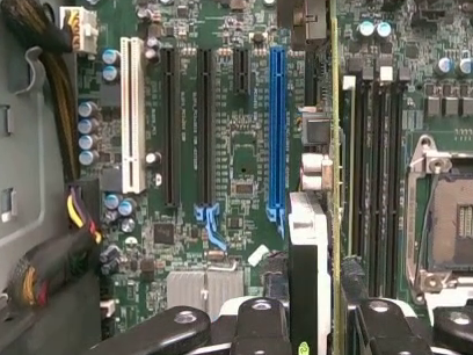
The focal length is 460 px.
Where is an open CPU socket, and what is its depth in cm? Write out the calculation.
Pixel: (470, 219)
Edges: (469, 301), (470, 153)
Apparent size = √((470 − 469)² + (301 − 153)²) = 148 px
True size ≈ 8.7 cm
Depth = focal length × true size / apparent size = 460 × 8.7 / 148 = 27.0 cm
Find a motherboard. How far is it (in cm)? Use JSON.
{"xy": [240, 165], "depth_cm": 26.8}
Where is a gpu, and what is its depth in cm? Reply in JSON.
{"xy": [308, 239], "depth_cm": 13.0}
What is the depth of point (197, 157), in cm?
26.5
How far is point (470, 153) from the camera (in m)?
0.268
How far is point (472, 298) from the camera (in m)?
0.266
